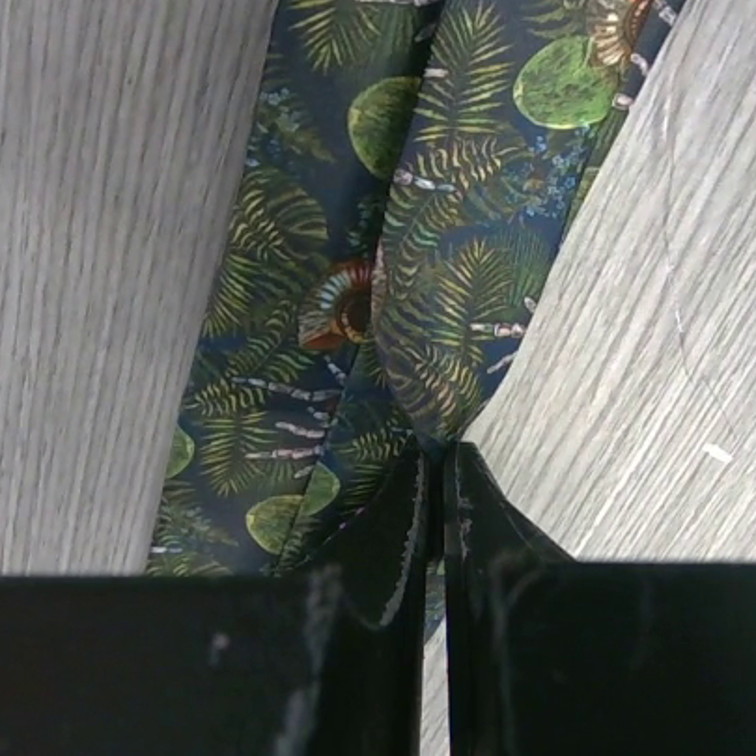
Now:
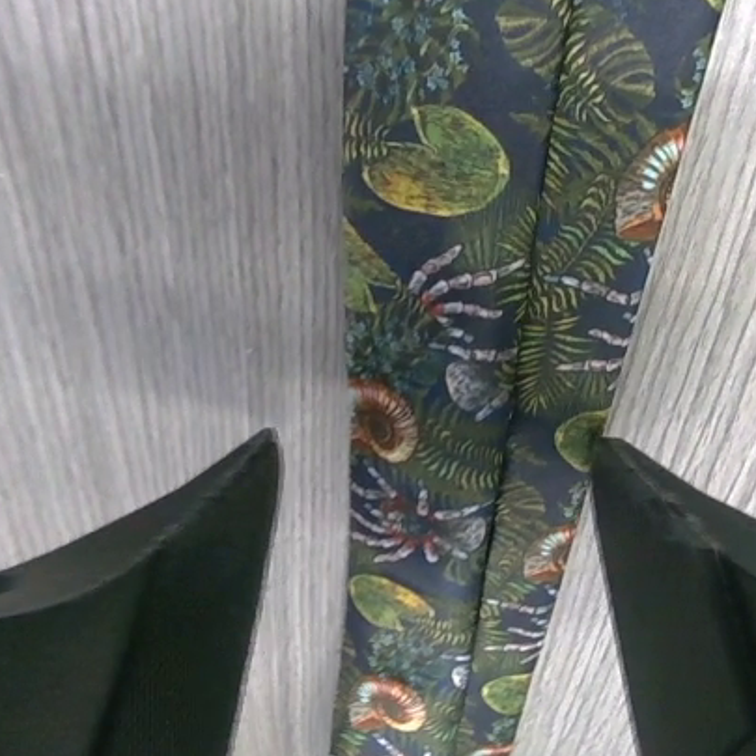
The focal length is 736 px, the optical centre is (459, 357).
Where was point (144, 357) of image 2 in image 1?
out of view
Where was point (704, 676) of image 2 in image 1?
on the gripper
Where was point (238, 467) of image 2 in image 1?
on the gripper
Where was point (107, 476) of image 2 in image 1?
out of view
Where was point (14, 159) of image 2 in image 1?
out of view
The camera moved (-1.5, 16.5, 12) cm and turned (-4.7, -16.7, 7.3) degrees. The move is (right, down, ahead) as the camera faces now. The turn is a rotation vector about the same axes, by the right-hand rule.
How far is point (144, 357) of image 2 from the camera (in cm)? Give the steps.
Match in image 1: out of view, so can't triangulate
Estimated depth ≈ 15.1 cm
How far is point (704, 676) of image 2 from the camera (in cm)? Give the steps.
Match in image 1: it moves with the camera, so can't triangulate
Estimated depth ≈ 8.7 cm
